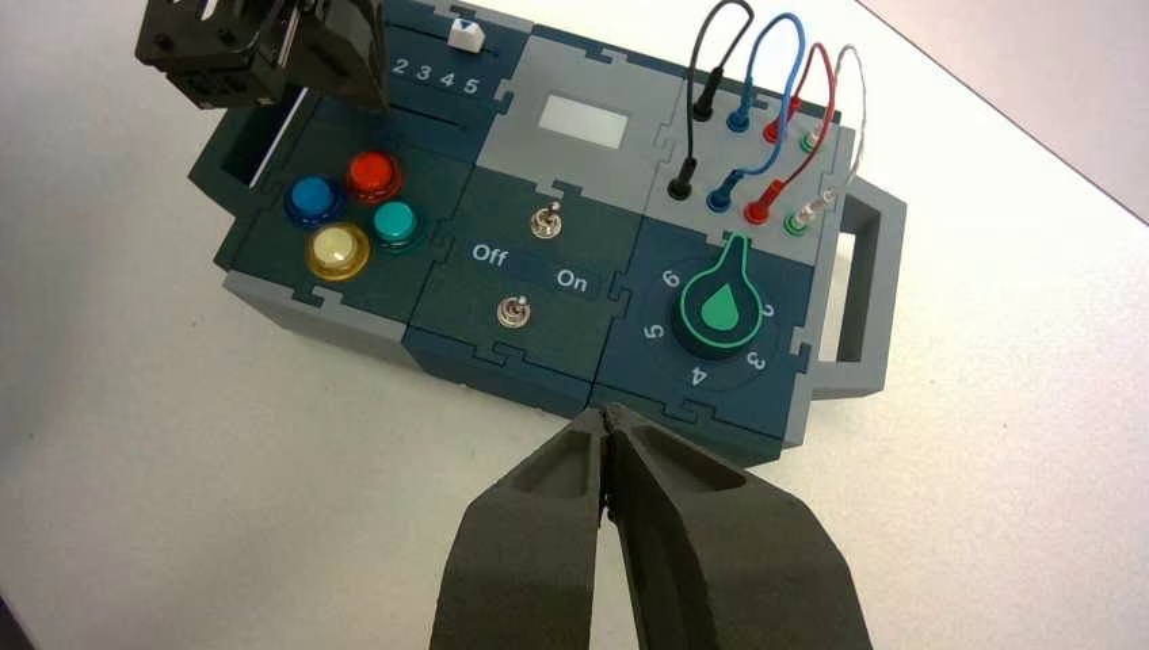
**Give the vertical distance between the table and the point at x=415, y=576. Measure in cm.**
Approx. 0.0 centimeters

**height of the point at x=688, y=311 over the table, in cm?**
Approx. 10.6 centimeters

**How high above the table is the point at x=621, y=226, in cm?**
Approx. 8.6 centimeters

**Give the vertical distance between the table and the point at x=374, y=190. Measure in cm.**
Approx. 9.4 centimeters

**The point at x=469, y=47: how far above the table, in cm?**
Approx. 9.4 centimeters

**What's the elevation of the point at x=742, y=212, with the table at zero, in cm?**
Approx. 8.6 centimeters

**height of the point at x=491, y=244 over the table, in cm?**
Approx. 8.7 centimeters

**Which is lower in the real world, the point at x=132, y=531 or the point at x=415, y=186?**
The point at x=132, y=531

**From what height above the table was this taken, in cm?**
Approx. 37.2 centimeters

